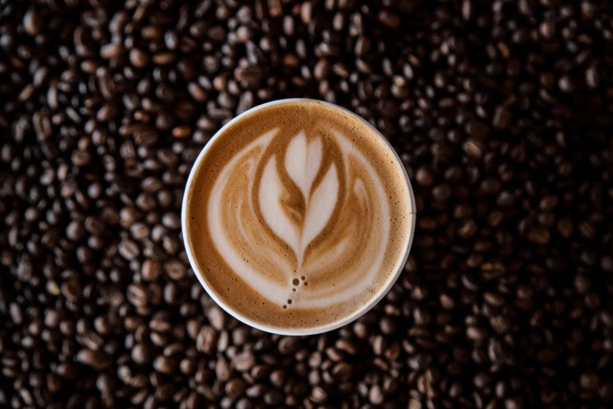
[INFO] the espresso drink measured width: 8 cm
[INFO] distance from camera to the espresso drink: 27 cm
